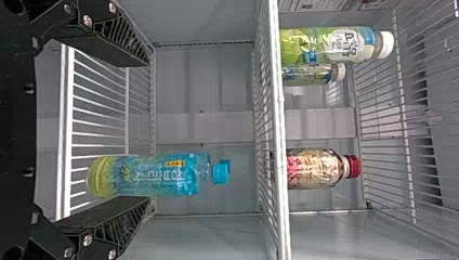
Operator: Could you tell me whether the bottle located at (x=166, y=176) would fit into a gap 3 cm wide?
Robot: Nope
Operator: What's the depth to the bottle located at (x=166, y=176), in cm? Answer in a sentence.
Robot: In camera coordinates, the bottle located at (x=166, y=176) has a depth of 34.0 cm.
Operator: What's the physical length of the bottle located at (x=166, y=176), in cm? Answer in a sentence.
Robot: The estimated length of the bottle located at (x=166, y=176) is 21.0 cm.
